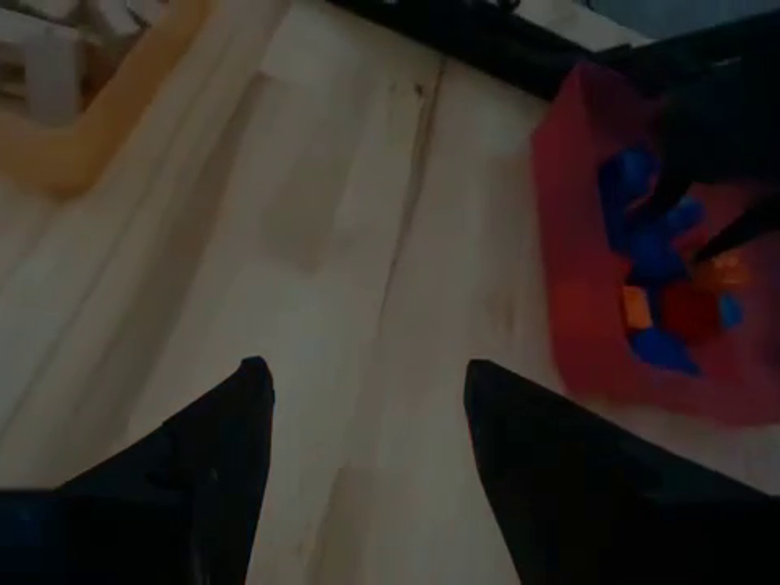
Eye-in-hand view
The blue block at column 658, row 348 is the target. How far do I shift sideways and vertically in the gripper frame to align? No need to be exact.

right by 199 mm and down by 88 mm

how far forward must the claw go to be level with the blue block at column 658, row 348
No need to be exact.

around 205 mm

